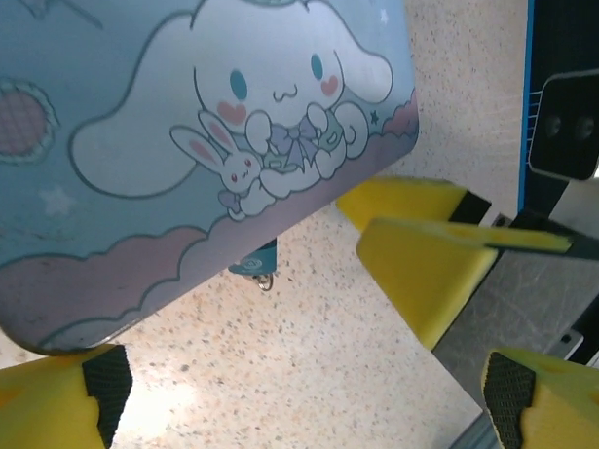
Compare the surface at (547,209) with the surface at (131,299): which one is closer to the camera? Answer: The surface at (131,299) is nearer the lens.
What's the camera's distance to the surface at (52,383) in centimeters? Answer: Around 6.9 centimeters.
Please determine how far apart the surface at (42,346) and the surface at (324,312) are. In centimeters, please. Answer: 19.5 centimeters
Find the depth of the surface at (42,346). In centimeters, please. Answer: Somewhere near 7.5 centimeters.
